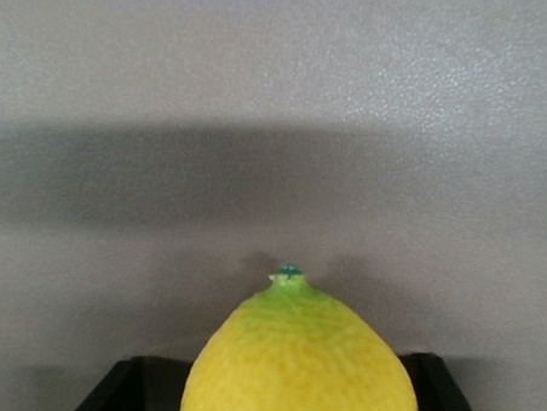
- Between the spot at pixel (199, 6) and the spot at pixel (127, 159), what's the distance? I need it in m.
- Approximately 0.048 m.
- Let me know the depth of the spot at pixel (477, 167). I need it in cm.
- Approximately 13.2 cm.
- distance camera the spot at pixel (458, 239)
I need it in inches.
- Approximately 5.3 in.
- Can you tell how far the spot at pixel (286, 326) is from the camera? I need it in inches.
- Approximately 4.5 in.
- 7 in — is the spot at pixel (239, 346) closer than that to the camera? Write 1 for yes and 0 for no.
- 1
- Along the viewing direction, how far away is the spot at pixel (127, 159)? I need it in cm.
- Approximately 14.1 cm.
